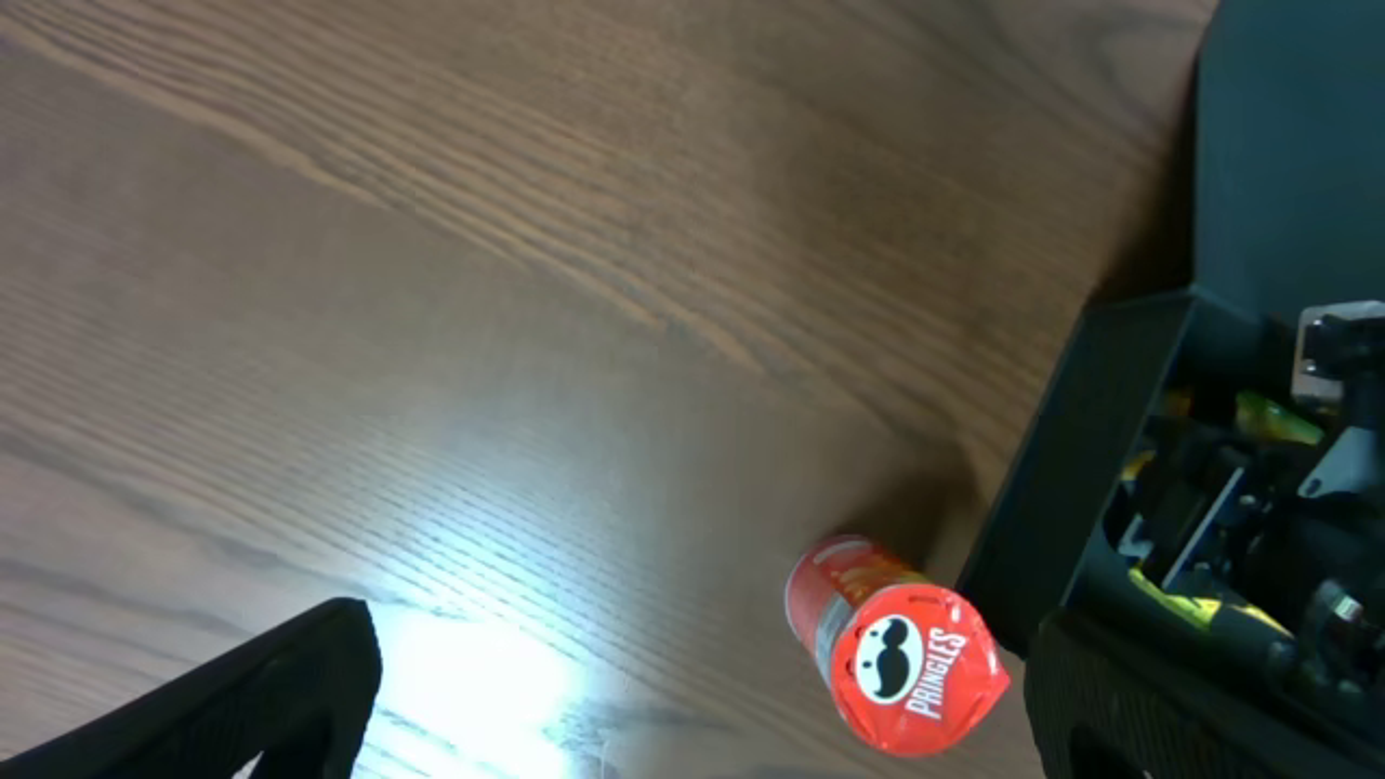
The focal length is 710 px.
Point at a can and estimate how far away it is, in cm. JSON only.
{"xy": [897, 639], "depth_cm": 28.7}
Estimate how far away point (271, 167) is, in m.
0.36
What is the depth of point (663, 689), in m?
0.38
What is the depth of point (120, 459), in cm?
36.0
